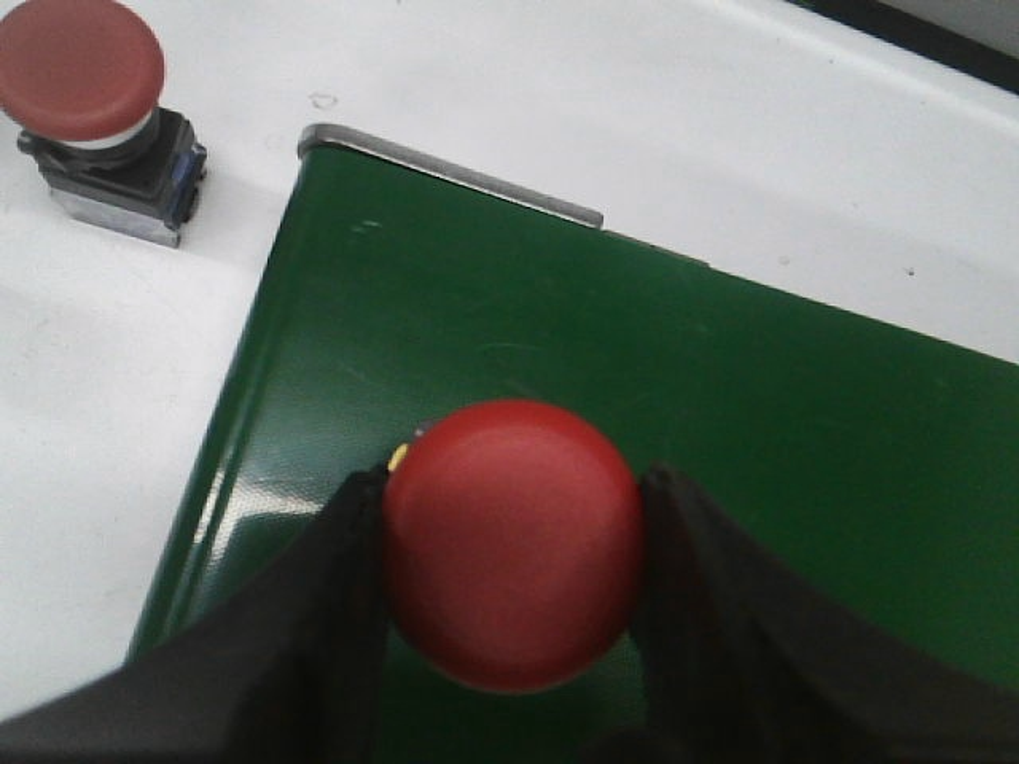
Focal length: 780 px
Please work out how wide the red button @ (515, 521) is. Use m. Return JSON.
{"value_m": 0.04}
